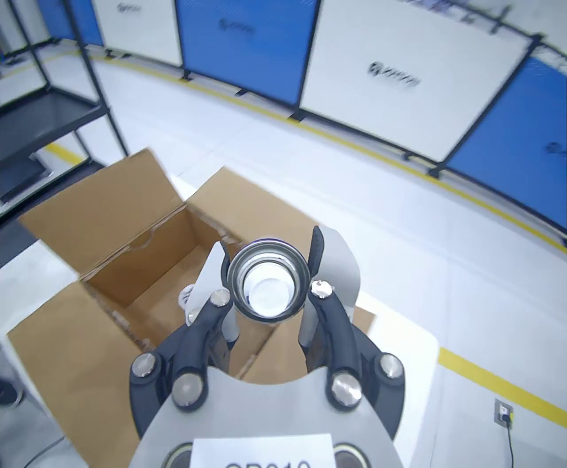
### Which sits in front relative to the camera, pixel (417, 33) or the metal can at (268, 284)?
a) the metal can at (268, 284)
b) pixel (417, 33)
a

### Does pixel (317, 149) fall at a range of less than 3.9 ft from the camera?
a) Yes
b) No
b

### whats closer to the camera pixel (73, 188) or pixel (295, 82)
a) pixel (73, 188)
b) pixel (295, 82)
a

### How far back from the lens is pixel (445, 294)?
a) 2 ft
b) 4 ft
b

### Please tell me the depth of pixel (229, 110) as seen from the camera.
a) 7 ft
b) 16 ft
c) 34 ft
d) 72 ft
a

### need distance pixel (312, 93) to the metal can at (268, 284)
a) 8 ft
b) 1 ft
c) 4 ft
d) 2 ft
a

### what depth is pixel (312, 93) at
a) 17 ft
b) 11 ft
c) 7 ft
c

